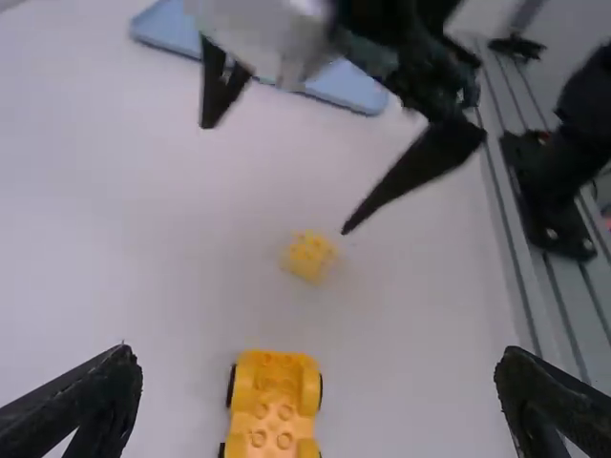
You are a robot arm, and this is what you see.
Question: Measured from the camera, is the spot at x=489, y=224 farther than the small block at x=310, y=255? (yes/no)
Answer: Yes.

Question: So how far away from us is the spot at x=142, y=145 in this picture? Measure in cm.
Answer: 38.3 centimeters.

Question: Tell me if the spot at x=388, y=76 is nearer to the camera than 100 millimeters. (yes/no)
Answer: No.

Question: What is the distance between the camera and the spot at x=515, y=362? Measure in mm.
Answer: 87 millimeters.

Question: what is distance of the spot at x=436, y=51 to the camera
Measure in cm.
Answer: 14.2 centimeters.

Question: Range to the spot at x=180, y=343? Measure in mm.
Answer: 268 millimeters.

